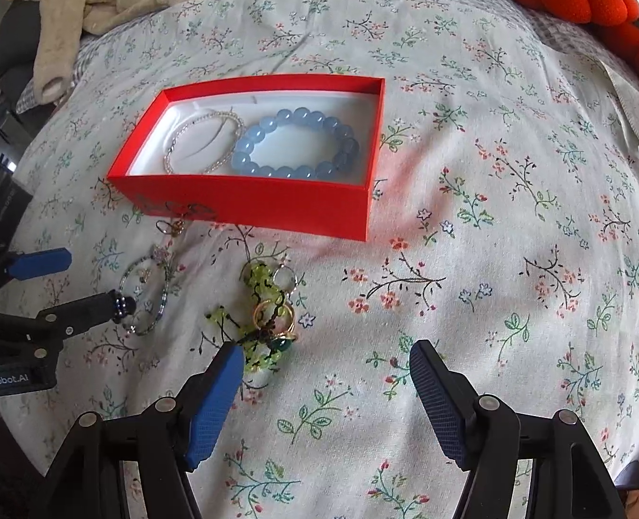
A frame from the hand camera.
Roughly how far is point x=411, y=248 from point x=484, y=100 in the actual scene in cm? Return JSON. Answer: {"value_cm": 18.1}
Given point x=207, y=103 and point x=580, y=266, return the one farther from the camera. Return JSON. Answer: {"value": "point x=207, y=103"}
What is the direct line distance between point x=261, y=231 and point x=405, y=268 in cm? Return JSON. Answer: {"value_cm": 9.5}
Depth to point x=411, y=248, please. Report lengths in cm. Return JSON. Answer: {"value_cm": 17.2}
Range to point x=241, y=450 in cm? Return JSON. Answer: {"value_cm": 13.4}
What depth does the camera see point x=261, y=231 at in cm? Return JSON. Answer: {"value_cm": 19.2}
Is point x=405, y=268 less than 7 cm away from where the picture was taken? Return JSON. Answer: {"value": false}
